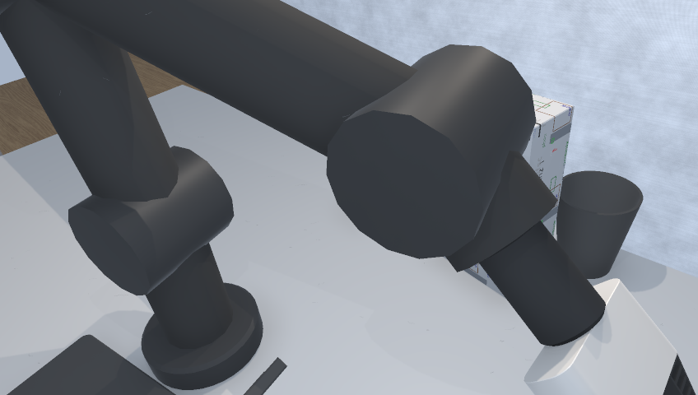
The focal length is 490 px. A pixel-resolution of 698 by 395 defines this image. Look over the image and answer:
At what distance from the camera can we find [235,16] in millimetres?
282

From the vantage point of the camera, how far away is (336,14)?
1.26 meters

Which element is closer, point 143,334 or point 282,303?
point 143,334

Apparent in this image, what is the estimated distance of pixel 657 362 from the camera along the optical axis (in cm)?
28.9

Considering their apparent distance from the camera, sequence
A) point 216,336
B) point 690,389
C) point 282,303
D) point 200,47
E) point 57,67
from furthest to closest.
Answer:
1. point 282,303
2. point 216,336
3. point 57,67
4. point 690,389
5. point 200,47

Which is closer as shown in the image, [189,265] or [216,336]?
[189,265]

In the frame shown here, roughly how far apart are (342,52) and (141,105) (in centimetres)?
19.6

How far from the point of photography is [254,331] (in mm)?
525

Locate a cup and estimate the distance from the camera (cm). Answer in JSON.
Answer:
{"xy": [595, 230], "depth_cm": 51.7}

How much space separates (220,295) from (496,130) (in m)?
0.35

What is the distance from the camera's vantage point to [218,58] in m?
0.29

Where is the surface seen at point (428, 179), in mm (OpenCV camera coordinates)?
(42, -9, 258)

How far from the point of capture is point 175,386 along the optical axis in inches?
19.74

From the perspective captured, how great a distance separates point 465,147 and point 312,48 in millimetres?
107

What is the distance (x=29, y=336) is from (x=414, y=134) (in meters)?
0.58

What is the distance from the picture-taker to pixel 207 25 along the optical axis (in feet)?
0.93

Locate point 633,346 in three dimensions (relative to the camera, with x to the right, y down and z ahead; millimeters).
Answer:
(166, 87, 285)

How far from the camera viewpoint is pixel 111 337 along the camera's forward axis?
22.74 inches
